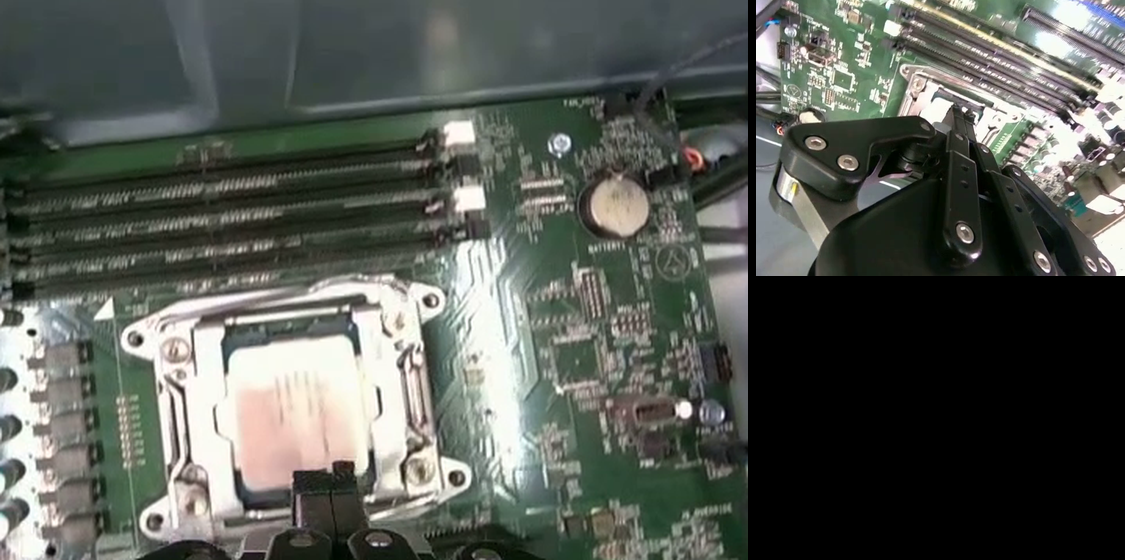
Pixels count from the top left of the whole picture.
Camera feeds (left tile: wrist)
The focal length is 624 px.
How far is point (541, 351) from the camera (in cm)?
20.1
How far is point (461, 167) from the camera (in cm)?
18.9
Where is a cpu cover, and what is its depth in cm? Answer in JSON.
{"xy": [195, 408], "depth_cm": 18.8}
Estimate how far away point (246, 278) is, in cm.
19.8
